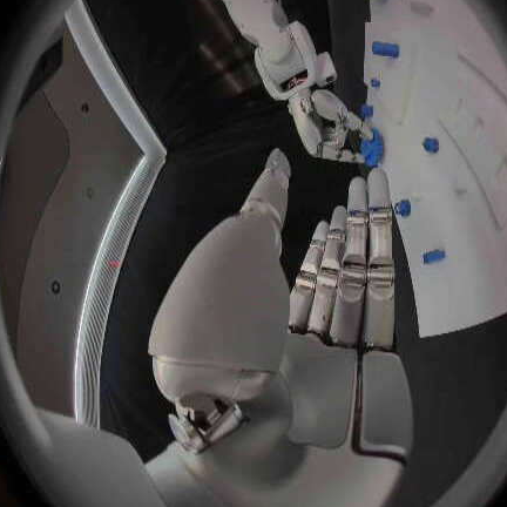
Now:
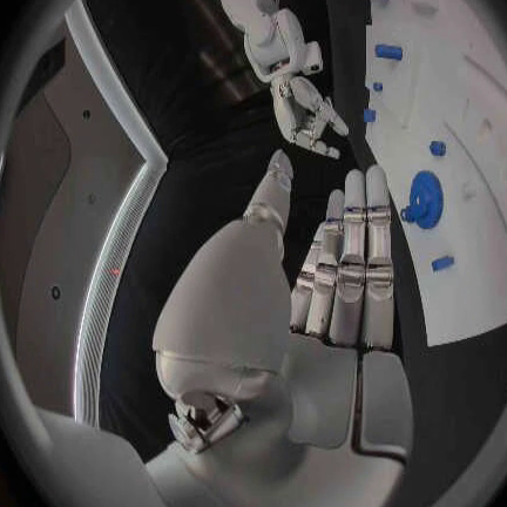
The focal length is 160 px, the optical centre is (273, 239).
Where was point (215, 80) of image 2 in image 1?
[214, 72]
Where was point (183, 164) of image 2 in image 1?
[182, 157]
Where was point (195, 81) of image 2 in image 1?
[194, 74]
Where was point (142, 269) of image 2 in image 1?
[141, 261]
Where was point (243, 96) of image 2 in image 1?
[243, 89]
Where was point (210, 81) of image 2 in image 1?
[210, 74]
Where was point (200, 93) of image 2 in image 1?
[199, 85]
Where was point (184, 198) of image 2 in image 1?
[183, 191]
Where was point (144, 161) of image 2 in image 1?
[143, 154]
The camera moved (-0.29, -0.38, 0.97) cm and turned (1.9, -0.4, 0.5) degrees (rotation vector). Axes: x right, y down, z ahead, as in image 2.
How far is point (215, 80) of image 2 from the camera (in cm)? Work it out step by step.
Same point in image 1: (214, 72)
Lens distortion: too large to triangulate
Depth by eye ≈ 107.4 cm
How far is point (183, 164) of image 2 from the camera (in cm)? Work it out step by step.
Same point in image 1: (182, 157)
Lens distortion: too large to triangulate
Depth by eye ≈ 138.1 cm
